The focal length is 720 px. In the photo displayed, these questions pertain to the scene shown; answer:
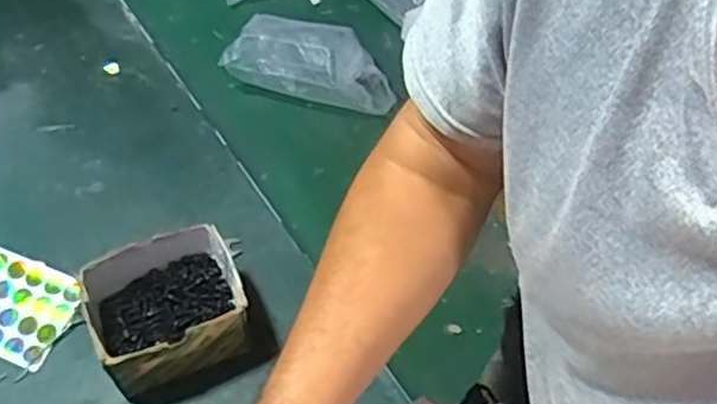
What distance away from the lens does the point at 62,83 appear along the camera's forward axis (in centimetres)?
95.5

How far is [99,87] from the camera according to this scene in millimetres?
954

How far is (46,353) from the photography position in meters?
0.73

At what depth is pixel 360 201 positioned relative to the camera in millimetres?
454

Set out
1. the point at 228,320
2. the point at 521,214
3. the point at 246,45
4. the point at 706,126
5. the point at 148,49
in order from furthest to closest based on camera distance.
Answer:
the point at 246,45 → the point at 148,49 → the point at 228,320 → the point at 521,214 → the point at 706,126

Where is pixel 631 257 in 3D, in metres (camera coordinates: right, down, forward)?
(0.106, 0.021, 0.280)

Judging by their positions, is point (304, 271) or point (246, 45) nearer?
point (304, 271)

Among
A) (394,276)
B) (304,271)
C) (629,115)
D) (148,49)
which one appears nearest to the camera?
(629,115)

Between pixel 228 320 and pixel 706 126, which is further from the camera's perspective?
pixel 228 320

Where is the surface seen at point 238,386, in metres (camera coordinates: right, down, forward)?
(-0.124, 0.190, 0.727)

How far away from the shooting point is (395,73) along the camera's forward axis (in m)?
1.94

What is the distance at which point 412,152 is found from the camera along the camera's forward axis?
0.45m

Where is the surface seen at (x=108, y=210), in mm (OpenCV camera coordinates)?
(-297, 11, 841)

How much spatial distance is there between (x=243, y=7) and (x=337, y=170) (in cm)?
67.8

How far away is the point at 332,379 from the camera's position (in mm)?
422

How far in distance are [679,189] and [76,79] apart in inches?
34.68

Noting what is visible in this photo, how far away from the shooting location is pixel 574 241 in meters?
0.30

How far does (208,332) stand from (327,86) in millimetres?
1326

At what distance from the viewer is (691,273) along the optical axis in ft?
0.83

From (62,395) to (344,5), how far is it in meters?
1.58

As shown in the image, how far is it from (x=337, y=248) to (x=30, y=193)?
1.790 feet

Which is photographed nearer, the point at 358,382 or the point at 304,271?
the point at 358,382

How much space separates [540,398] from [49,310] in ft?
1.80
